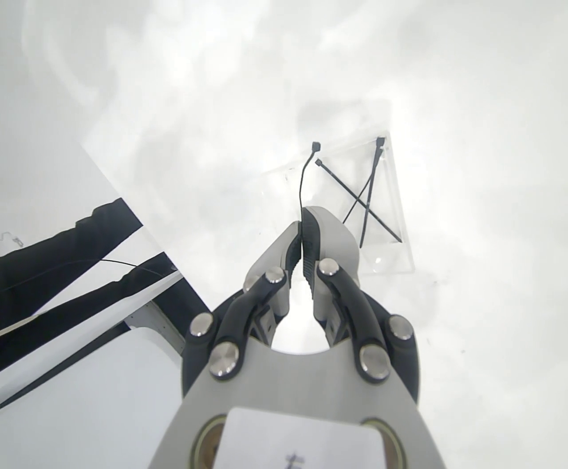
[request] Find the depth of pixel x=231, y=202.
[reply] 0.210 m
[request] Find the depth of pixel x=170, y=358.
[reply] 0.301 m
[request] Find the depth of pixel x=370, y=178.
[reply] 0.155 m
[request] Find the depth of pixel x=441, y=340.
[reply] 0.179 m
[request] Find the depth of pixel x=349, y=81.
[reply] 0.140 m
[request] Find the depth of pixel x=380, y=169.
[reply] 0.151 m
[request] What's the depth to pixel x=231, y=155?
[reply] 0.191 m
